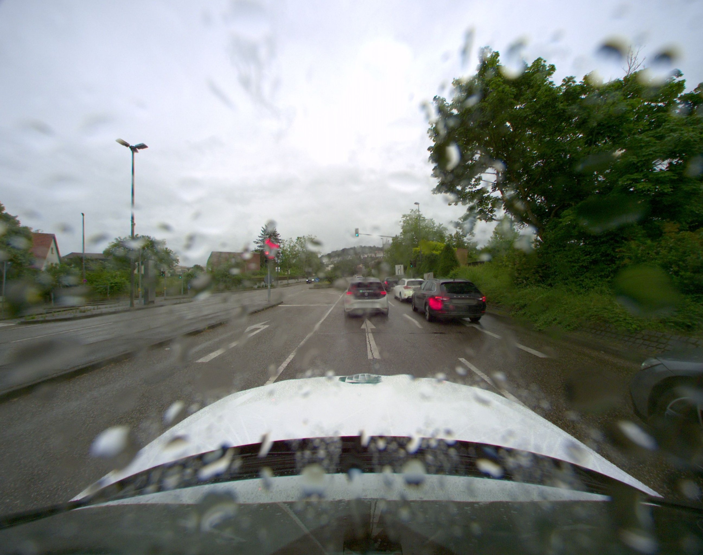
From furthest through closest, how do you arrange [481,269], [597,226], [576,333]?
[481,269]
[597,226]
[576,333]

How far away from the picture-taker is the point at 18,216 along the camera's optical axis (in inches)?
1108

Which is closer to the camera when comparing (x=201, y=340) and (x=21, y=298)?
(x=201, y=340)

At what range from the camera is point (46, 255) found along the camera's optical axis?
1618 inches

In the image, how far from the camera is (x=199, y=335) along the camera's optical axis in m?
7.32

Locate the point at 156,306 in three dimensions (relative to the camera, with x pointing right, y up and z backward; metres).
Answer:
(-12.74, -1.90, -16.81)

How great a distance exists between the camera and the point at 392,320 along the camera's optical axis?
960 centimetres

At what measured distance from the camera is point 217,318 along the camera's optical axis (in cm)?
968

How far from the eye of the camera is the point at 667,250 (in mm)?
6703

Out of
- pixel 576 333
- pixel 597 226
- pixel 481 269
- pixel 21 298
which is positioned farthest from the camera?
pixel 21 298

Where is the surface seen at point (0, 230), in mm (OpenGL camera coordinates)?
(-36300, 4586, -26825)

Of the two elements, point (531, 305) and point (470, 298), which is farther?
point (531, 305)

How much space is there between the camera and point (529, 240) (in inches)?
426

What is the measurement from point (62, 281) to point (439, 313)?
48874 millimetres

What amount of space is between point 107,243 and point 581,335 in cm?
8898

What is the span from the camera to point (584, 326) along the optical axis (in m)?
6.69

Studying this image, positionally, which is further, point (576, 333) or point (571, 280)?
point (571, 280)

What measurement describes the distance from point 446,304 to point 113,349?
328 inches

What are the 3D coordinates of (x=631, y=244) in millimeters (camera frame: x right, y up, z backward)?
(7780, 893, -7443)

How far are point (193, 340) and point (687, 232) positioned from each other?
12526 mm

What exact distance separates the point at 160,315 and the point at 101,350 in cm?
781

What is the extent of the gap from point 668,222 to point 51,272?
53401 mm

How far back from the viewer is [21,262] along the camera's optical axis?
26332 mm
